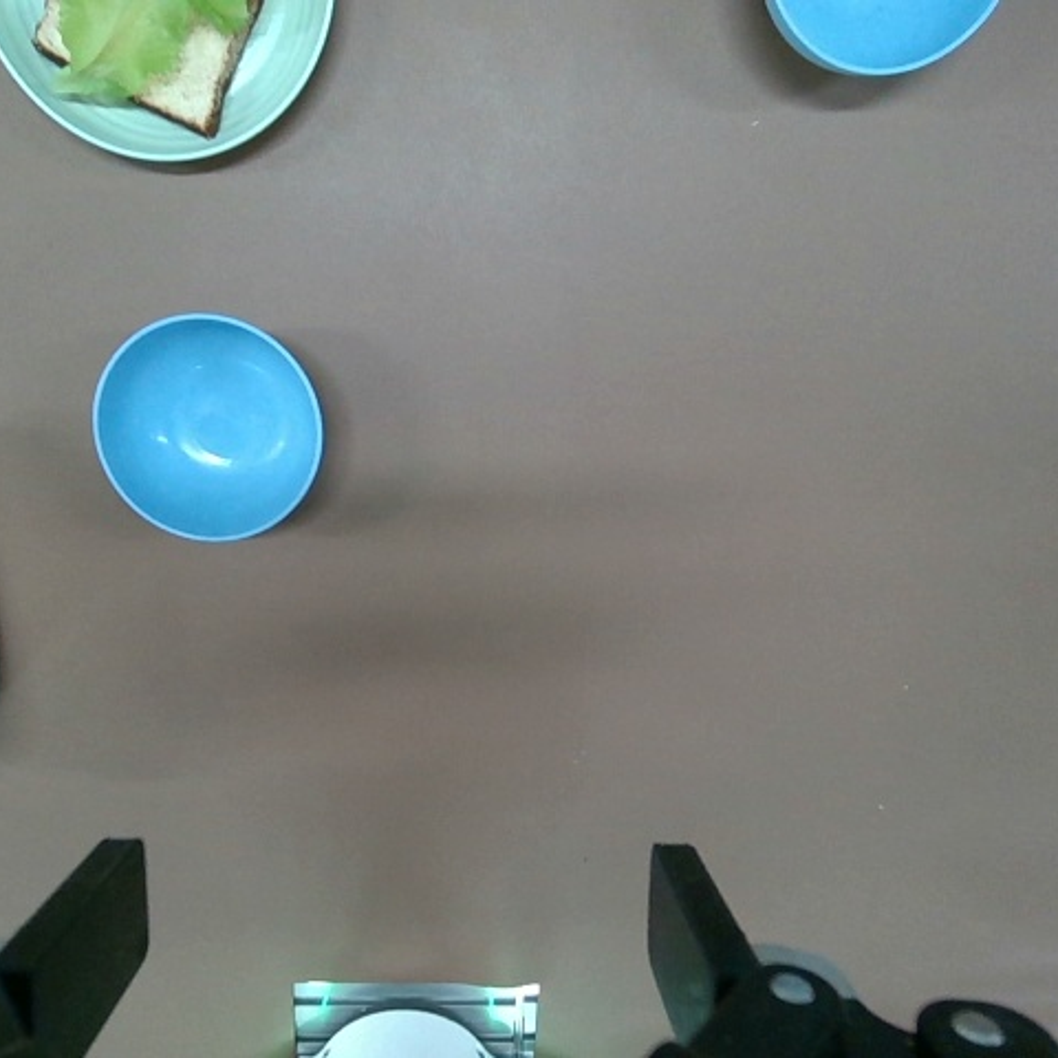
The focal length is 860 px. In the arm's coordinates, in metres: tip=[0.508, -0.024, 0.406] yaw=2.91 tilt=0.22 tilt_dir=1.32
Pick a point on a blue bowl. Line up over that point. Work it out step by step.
Blue bowl: at (208, 419)
Going straight down, the gripper lands at: (441, 442)
Error right in the picture ≈ -0.147 m
Error up in the picture ≈ 0.021 m
Picture right, in the arm's axes = (cos(yaw), sin(yaw)) = (cos(2.91), sin(2.91)) = (-0.973, 0.230)
Picture up, in the arm's axes = (-sin(yaw), cos(yaw)) = (-0.230, -0.973)
Move = error right × picture right + error up × picture up = -0.147 × (-0.973, 0.230) + 0.021 × (-0.230, -0.973) = (0.138, -0.054) m
Target = tip + move = (0.508, -0.024) + (0.138, -0.054) = (0.646, -0.078) m
Distance to move = √(0.138² + (-0.054)²) = 0.148 m
Lined up to begin with (within 0.02 m)? 0.148 ≥ 0.02, so no
